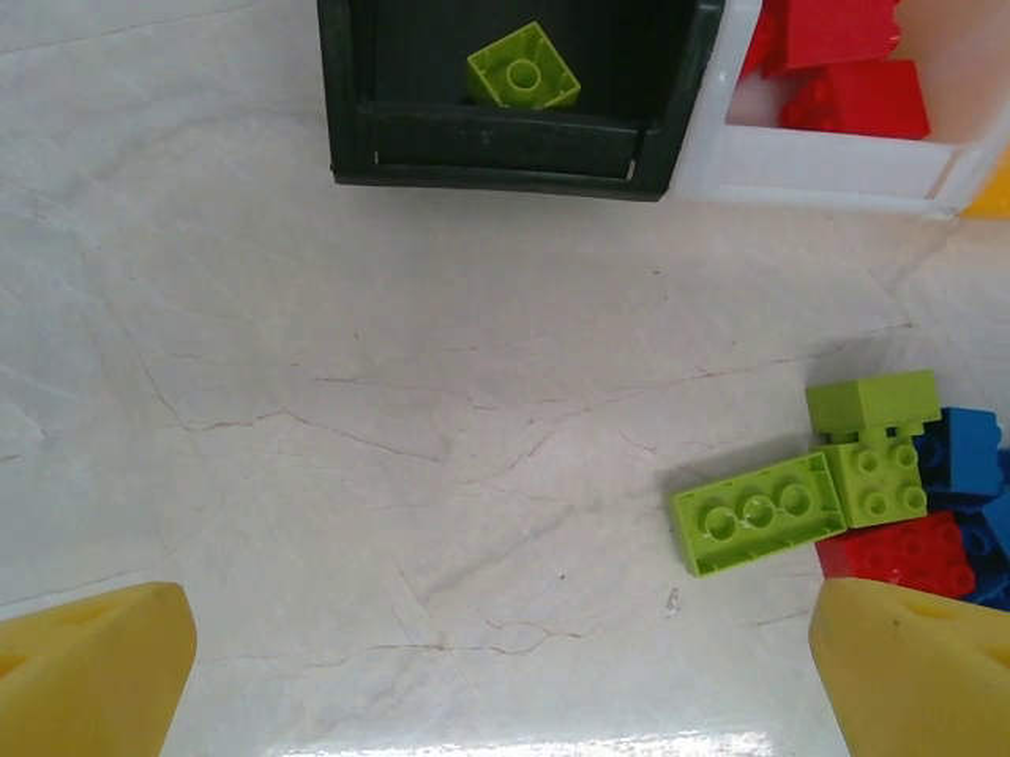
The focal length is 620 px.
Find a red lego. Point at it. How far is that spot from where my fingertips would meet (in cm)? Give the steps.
Where the fingertips would meet: pixel (501, 615), depth ≈ 9.3 cm
Red lego: pixel (871, 98), depth ≈ 23.8 cm
Forward = object depth - fingertip depth = 23.8 - 9.3 = 14.5 cm
Right of the fingertips ≈ 14.5 cm
Down from the fingertips ≈ -14.5 cm
Distance = √(forward² + right² + down²) = √(14.5² + 14.5² + (-14.5)²) = 25.1 cm
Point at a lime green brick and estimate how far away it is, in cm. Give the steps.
Position in the image: (734, 521)
Edges: (744, 474), (768, 554)
Apparent size = √((768 - 744)² + (554 - 474)²) = 84 px
Actual size ≈ 3.1 cm
Distance = focal length · actual size / apparent size = 620 · 3.1 / 84 = 22.9 cm
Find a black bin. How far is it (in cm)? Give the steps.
Position in the image: (404, 125)
Edges: (327, 100), (693, 100)
Apparent size = 693 - 327 = 366 px
Actual size ≈ 11.9 cm
Distance = focal length · actual size / apparent size = 620 · 11.9 / 366 = 20.2 cm
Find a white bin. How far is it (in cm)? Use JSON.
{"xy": [737, 156], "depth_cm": 21.9}
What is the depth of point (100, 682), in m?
0.073
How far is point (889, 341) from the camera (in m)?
0.264
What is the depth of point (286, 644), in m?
0.217
